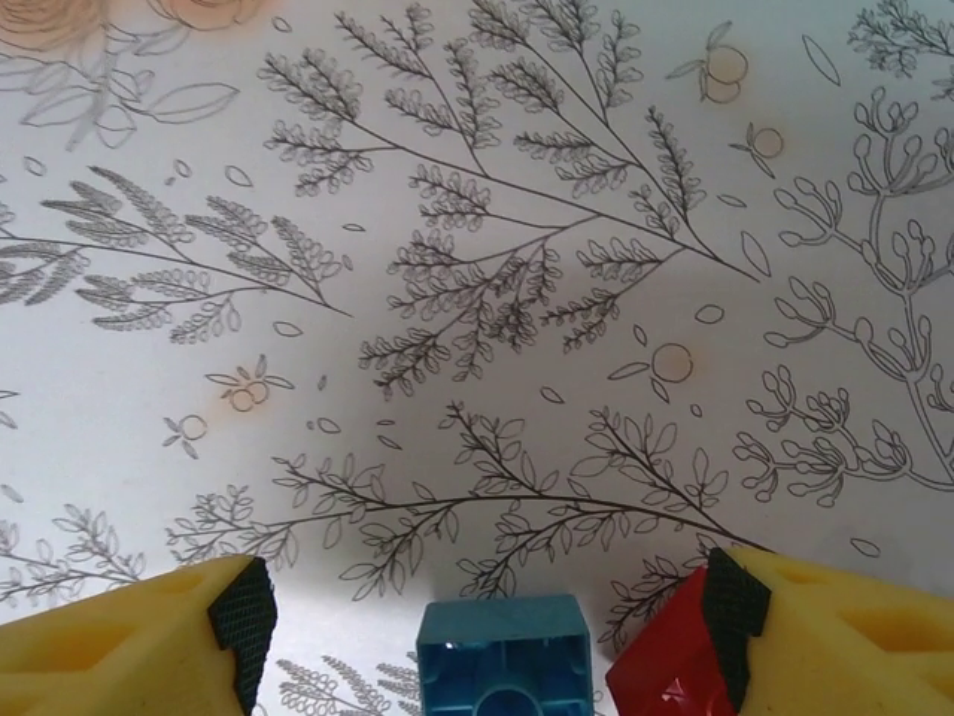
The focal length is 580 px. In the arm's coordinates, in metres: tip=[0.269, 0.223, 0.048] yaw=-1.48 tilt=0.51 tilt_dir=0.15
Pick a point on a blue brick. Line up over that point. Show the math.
Blue brick: pixel (495, 657)
Spot straight below the gripper: (491, 531)
Offset right in the picture: about 0.001 m
Offset up in the picture: about -0.021 m
Picture right, in the arm's axes = (cos(yaw), sin(yaw)) = (cos(-1.48), sin(-1.48)) = (0.091, -0.996)
Picture up, in the arm's axes = (-sin(yaw), cos(yaw)) = (0.996, 0.091)
Move = offset right * picture right + offset up * picture up = 0.001 * (0.091, -0.996) + (-0.021) * (0.996, 0.091) = (-0.021, -0.003) m
Goal = tip + move = (0.269, 0.223) + (-0.021, -0.003) = (0.248, 0.220) m
Length of the move = sqrt((-0.021)^2 + (-0.003)^2) = 0.021 m
Lined up before moving (within 0.02 m)? 0.021 >= 0.02, so no
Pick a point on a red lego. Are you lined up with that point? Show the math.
Red lego: pixel (667, 674)
Spot straight below the gripper: (491, 531)
Offset right in the picture: about 0.033 m
Offset up in the picture: about -0.023 m
Picture right, in the arm's axes = (cos(yaw), sin(yaw)) = (cos(-1.48), sin(-1.48)) = (0.091, -0.996)
Picture up, in the arm's axes = (-sin(yaw), cos(yaw)) = (0.996, 0.091)
Move = offset right * picture right + offset up * picture up = 0.033 * (0.091, -0.996) + (-0.023) * (0.996, 0.091) = (-0.020, -0.035) m
Goal = tip + move = (0.269, 0.223) + (-0.020, -0.035) = (0.249, 0.188) m
Length of the move = sqrt((-0.020)^2 + (-0.035)^2) = 0.040 m
Lined up (within 0.02 m)? 0.040 >= 0.02, so no
